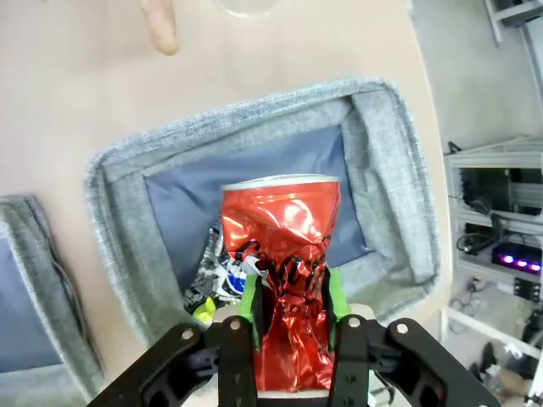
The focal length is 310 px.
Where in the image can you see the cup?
(250,8)

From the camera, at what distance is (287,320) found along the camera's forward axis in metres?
0.136

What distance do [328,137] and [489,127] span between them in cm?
203.3

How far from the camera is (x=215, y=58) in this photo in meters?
0.284

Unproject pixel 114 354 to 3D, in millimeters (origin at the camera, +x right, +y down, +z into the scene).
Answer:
(-177, 163, 284)

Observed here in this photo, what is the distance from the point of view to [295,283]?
0.132 meters

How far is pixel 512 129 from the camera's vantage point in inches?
71.10

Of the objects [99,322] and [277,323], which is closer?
[277,323]

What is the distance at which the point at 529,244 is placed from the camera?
1235 millimetres

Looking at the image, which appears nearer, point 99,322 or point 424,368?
point 424,368

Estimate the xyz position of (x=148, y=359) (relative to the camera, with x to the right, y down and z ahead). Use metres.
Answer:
(-0.042, 0.051, 0.089)

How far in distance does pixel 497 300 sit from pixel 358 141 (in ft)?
7.735

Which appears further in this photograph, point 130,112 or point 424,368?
point 130,112

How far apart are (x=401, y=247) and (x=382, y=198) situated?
0.061 m

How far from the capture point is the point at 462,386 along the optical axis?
7.2 cm

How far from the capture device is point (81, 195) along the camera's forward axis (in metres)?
0.260

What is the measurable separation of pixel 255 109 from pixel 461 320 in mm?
1790

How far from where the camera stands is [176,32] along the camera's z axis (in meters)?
0.269
